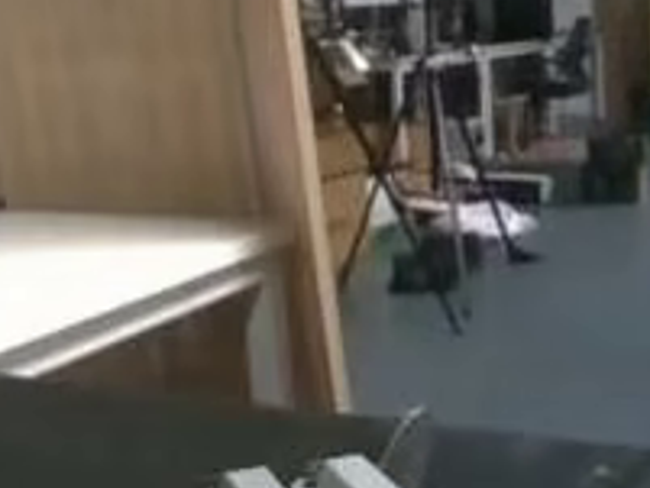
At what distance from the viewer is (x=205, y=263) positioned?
1335 mm

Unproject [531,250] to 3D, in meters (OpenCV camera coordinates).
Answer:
(0.873, 0.030, 4.466)

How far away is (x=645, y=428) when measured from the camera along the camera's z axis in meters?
2.580

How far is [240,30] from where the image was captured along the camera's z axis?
67.85 inches

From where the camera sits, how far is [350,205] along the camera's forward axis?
14.158 ft

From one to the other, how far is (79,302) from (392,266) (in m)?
3.201

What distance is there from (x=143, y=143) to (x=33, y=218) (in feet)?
0.765

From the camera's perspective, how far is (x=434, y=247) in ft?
13.900

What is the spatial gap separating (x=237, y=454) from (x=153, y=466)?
51mm

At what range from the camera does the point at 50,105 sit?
6.175ft

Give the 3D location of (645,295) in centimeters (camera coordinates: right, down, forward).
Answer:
(112.3, 18.9, 365.4)

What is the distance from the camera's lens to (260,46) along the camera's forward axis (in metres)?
1.553

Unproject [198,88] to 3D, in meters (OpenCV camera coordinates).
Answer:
(-0.191, -0.249, 1.776)

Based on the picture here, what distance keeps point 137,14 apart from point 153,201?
0.302 meters

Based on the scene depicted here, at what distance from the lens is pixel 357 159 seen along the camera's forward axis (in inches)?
178.33

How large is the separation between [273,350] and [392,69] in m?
3.578

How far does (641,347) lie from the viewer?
3.148 meters

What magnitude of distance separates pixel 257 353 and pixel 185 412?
0.686 m
